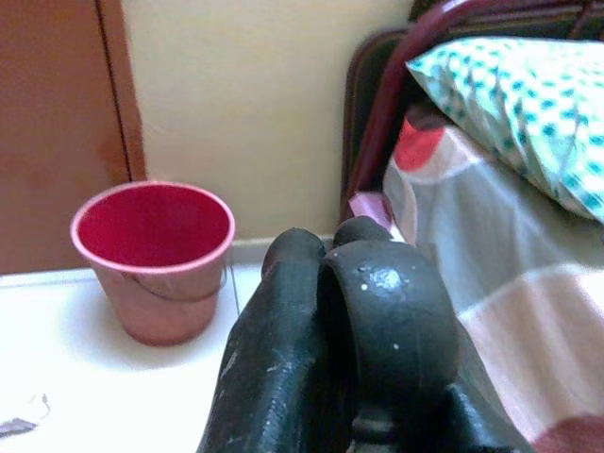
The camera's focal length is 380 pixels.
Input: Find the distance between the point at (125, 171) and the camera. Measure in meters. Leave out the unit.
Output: 0.813
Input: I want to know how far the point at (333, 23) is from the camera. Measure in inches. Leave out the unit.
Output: 27.5
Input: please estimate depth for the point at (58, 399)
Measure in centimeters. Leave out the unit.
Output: 74.9
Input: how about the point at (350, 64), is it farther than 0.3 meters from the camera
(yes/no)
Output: Yes.
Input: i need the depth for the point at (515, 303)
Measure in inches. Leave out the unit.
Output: 18.2
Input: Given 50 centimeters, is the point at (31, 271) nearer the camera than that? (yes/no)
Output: No.
